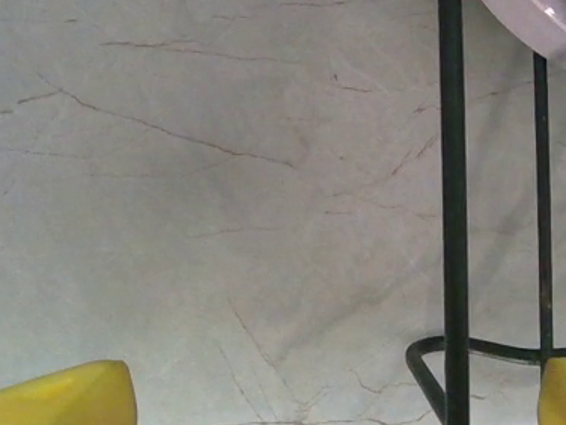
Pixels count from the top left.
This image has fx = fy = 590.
How far is the spot at pixel 306,357 from me, looking through this camera in mm? Answer: Approximately 157 mm.
Is the spot at pixel 187,112 at less than 74 mm from the camera? Return a boolean. Answer: False
Estimate the distance from the camera to the spot at pixel 310,217. Report lengths in mm. Answer: Approximately 155 mm.
